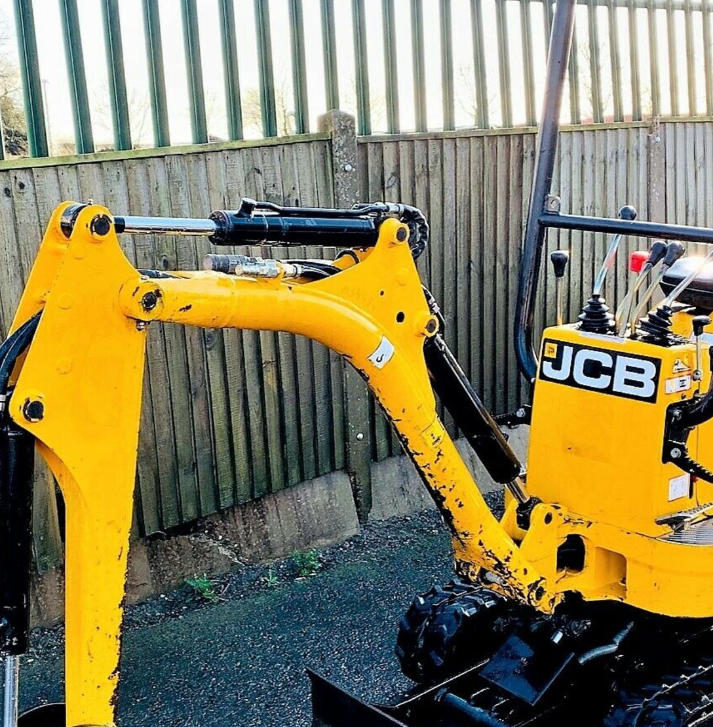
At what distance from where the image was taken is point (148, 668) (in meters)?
4.92

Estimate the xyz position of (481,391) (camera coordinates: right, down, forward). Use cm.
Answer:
(76, 17, 696)

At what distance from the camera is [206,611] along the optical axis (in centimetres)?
545

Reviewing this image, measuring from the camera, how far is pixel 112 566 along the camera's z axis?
305 cm

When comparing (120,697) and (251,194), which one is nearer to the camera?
(120,697)

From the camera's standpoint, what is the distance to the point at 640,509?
3872 mm

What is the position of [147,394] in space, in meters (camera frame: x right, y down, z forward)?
(-0.98, 0.15, 5.44)

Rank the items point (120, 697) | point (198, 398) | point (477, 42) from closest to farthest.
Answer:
point (120, 697) → point (198, 398) → point (477, 42)

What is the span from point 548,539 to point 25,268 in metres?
2.53

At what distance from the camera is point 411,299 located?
3788 millimetres

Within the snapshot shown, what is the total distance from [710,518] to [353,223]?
1693 millimetres

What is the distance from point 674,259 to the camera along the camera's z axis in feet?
14.0

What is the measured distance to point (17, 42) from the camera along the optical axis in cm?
499

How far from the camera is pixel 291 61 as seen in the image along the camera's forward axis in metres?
5.96

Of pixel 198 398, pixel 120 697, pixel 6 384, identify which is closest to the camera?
pixel 6 384

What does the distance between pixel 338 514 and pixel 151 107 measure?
238 cm

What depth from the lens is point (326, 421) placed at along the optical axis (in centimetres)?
624

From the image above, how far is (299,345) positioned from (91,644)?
10.4ft

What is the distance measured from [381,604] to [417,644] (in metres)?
1.04

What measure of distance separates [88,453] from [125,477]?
0.43ft

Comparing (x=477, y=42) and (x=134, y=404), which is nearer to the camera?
(x=134, y=404)

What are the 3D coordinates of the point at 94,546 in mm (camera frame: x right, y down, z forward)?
(-682, 477, 3015)

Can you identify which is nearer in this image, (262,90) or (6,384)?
(6,384)
